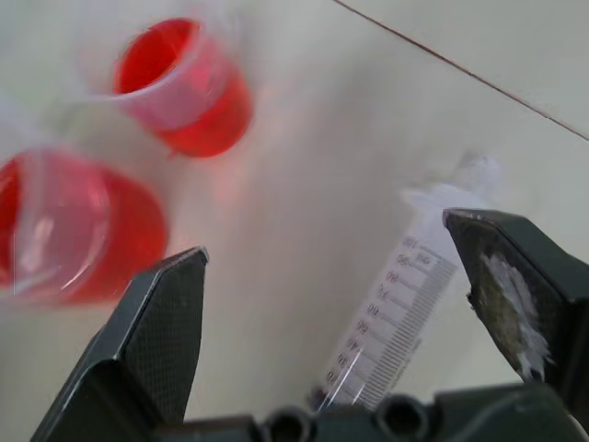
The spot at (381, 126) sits twenty-two centimetres from the camera.
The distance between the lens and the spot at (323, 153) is twenty-two centimetres.
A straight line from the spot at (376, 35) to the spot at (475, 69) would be seven centimetres long.
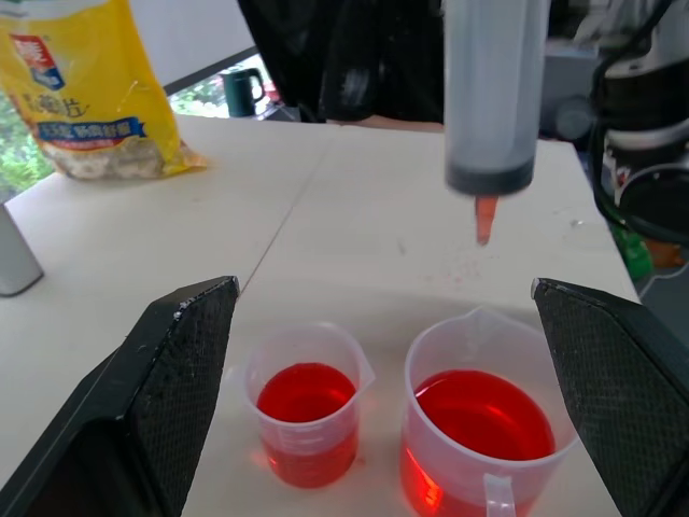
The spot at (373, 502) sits twenty-seven centimetres from the camera.
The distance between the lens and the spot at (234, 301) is ten centimetres.
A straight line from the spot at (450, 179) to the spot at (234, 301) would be fifteen centimetres long.
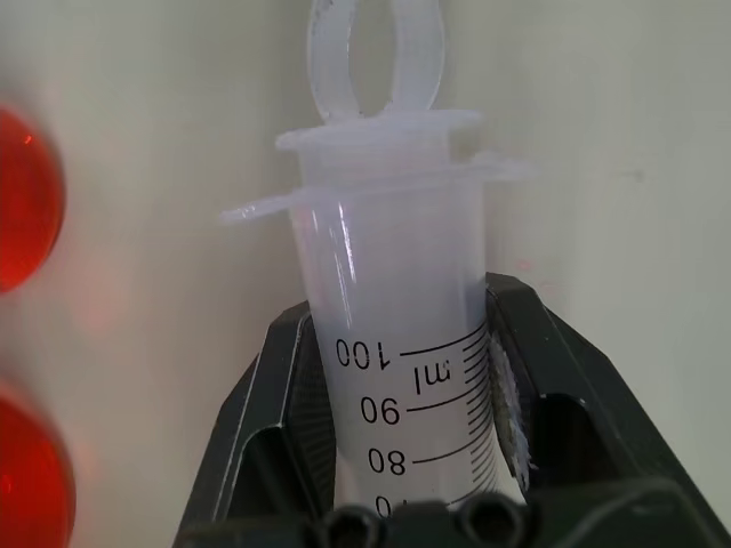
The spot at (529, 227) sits ten centimetres from the camera.
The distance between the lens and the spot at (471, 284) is eight centimetres.
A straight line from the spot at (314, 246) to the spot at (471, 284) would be three centimetres long.
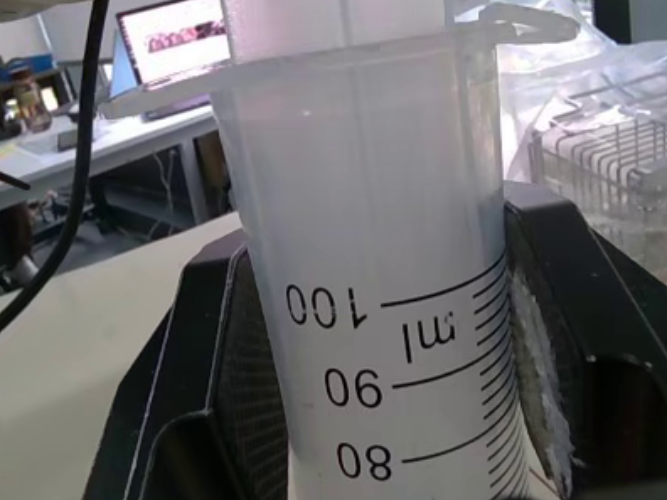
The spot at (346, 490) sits nine centimetres from the camera.
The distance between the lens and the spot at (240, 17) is seven centimetres.
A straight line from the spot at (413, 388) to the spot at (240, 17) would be five centimetres long.
